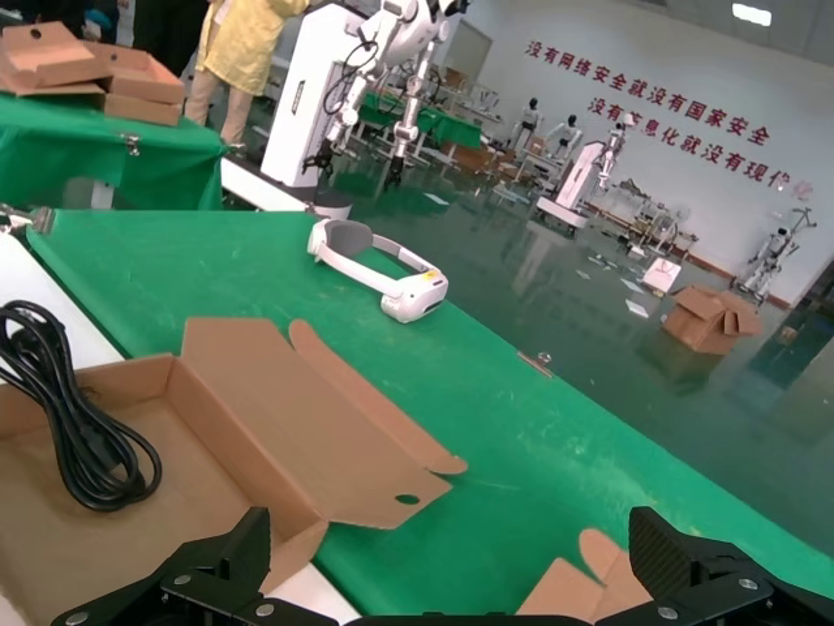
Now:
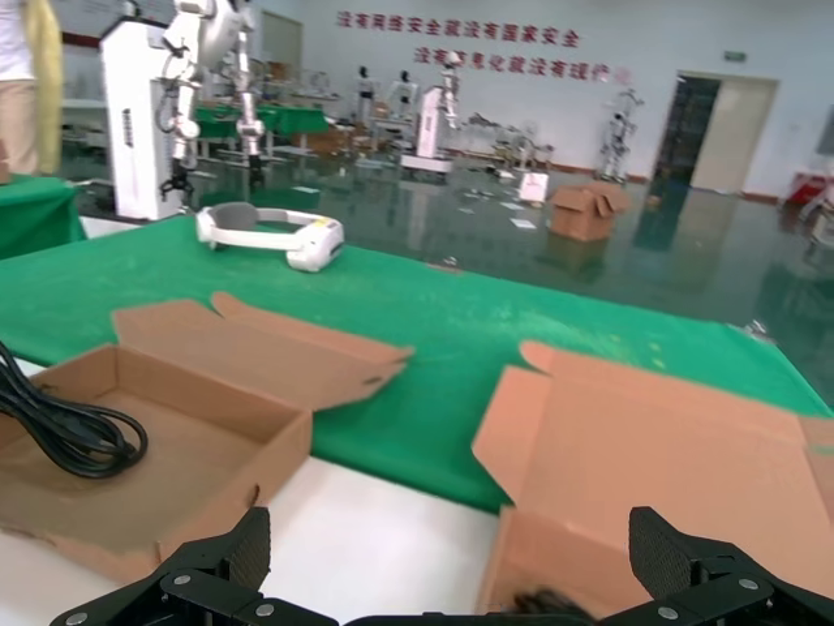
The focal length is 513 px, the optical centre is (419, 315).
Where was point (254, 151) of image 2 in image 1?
[401, 154]
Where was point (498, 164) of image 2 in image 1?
[633, 237]
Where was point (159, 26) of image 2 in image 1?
[360, 16]
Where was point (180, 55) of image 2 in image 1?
[368, 48]
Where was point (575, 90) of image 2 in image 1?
[744, 189]
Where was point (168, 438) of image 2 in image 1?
[183, 480]
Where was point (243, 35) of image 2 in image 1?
[431, 45]
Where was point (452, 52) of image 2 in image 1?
[628, 113]
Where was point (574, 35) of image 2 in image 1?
[764, 133]
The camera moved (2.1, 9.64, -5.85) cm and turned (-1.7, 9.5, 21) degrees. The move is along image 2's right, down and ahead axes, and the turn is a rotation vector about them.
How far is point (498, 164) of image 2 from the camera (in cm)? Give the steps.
Same point in image 1: (633, 237)
Lens distortion: small
Without the rotation = (633, 237) rotated by (1.7, -9.5, -21) degrees = (499, 172)
Parallax in y = 172 - 164 = 8 px, too small to triangulate
Estimated depth ≈ 624.5 cm
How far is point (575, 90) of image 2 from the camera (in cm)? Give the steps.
Same point in image 1: (744, 189)
Lens distortion: small
Without the rotation = (744, 189) rotated by (1.7, -9.5, -21) degrees = (577, 97)
Parallax in y = 97 - 90 = 7 px, too small to triangulate
Estimated depth ≈ 580.0 cm
